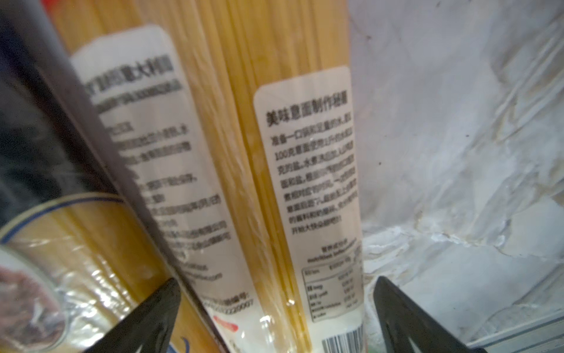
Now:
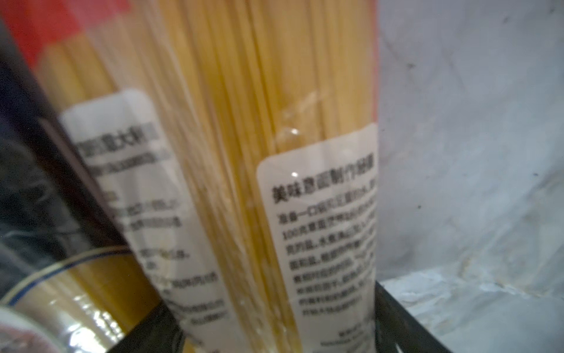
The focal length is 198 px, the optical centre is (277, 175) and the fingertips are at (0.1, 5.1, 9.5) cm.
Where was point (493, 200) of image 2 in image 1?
[437, 158]
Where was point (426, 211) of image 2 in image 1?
[386, 167]
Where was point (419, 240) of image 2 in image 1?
[381, 194]
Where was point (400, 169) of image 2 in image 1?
[363, 129]
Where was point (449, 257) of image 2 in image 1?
[406, 210]
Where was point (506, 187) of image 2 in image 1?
[446, 146]
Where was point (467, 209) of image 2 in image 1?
[418, 165]
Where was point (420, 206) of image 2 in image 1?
[380, 163]
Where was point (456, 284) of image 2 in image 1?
[413, 235]
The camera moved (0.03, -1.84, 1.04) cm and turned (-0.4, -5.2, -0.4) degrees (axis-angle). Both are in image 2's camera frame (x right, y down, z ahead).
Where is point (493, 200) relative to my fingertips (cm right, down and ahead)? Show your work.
In image 1: (437, 158)
Lens distortion: small
Corrected for the turn = (437, 158) rotated by (0.4, 5.2, 0.4) degrees = (469, 156)
Disparity in y = 156 - 200 = -44 px
Pixels from centre = 156 - 175 = -19 px
Depth = (focal length · move down - pixels from centre · move ahead) / disparity = (198 · (-1.84) - (-19) · 1.04) / (-44) = (-364.32 - (-19.76)) / (-44) = -344.56 / (-44) = 7.8 cm
Right of the camera = (x - centre x) · depth / focal length = (493 - 277) · 7.8 / 198 = 8.5 cm
Down from the camera = (y - centre y) · depth / focal length = (200 - 175) · 7.8 / 198 = 1.0 cm
From the fingertips = (right, down, depth) - fingertips = (8.5, 1.0, 7.8) - (0.1, 5.1, 9.5) = (8.4, -4.1, -1.7) cm
Between the fingers? no
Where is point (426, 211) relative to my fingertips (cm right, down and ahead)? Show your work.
In image 1: (386, 167)
Lens distortion: small
Corrected for the turn = (386, 167) rotated by (0.4, 5.2, 0.4) degrees = (411, 166)
Disparity in y = 166 - 211 = -45 px
Pixels from centre = 166 - 175 = -9 px
Depth = (focal length · move down - pixels from centre · move ahead) / disparity = (198 · (-1.84) - (-9) · 1.04) / (-45) = (-364.32 - (-9.36)) / (-45) = -354.96 / (-45) = 7.9 cm
Right of the camera = (x - centre x) · depth / focal length = (426 - 277) · 7.9 / 198 = 5.9 cm
Down from the camera = (y - centre y) · depth / focal length = (211 - 175) · 7.9 / 198 = 1.4 cm
From the fingertips = (right, down, depth) - fingertips = (5.9, 1.4, 7.9) - (0.1, 5.1, 9.5) = (5.8, -3.7, -1.6) cm
Between the fingers? no
